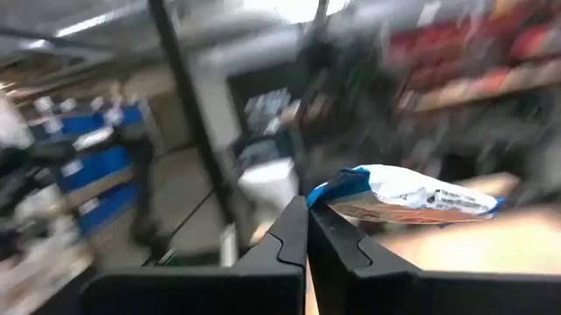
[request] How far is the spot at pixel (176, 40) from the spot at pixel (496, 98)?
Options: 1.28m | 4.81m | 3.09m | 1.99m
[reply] 3.09m
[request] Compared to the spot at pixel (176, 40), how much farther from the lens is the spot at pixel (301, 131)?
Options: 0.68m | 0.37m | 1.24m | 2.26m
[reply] 2.26m
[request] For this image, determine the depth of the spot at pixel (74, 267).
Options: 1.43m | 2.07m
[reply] 2.07m
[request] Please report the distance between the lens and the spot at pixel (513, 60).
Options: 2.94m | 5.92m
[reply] 2.94m
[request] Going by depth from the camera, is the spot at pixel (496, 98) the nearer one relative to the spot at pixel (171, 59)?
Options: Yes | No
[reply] No
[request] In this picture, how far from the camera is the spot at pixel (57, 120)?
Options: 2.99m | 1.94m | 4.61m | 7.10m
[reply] 2.99m
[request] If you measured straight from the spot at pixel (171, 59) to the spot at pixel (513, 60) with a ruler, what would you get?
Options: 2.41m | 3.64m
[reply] 3.64m
